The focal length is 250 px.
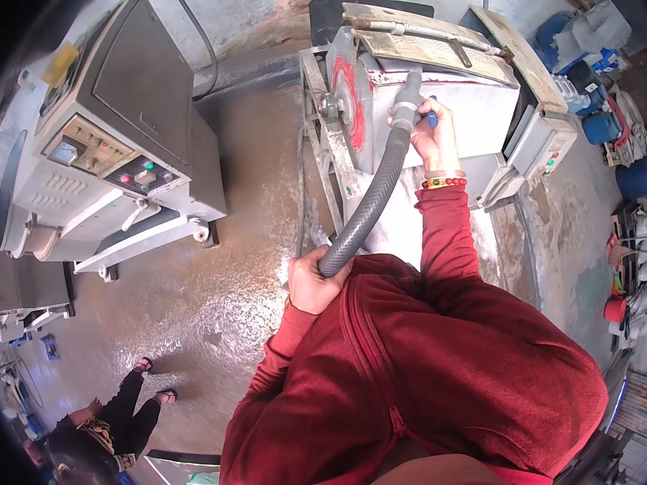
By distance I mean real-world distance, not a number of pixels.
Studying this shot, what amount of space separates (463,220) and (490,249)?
54.81 inches

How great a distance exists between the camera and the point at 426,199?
0.336 m

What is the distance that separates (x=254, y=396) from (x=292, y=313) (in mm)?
151

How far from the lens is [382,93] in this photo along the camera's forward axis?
454 mm

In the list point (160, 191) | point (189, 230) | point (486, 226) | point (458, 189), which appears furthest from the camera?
point (486, 226)

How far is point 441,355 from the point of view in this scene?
0.172 m

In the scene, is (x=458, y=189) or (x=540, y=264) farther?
(x=540, y=264)

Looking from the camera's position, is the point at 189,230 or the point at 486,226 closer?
the point at 189,230

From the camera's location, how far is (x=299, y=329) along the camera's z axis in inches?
12.65

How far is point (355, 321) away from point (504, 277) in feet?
5.327

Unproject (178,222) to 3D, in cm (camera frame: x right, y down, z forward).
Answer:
(-69.7, -9.7, 104.3)

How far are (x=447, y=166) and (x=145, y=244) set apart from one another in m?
1.660

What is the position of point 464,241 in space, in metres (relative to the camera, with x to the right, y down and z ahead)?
(0.196, -0.002, 0.307)

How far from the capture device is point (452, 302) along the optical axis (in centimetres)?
28.0

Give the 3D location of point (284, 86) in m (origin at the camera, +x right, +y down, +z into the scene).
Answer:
(-0.300, -1.095, 1.490)

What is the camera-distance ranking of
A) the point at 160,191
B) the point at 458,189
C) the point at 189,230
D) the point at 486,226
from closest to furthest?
the point at 458,189, the point at 160,191, the point at 189,230, the point at 486,226

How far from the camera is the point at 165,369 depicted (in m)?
1.307

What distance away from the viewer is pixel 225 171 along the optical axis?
4.663 feet

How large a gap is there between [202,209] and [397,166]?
0.965 m

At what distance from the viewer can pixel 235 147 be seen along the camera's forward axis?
4.722ft

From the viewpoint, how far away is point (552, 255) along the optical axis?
1.251 metres

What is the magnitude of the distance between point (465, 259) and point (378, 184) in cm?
16.2

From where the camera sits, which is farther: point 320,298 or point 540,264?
point 540,264
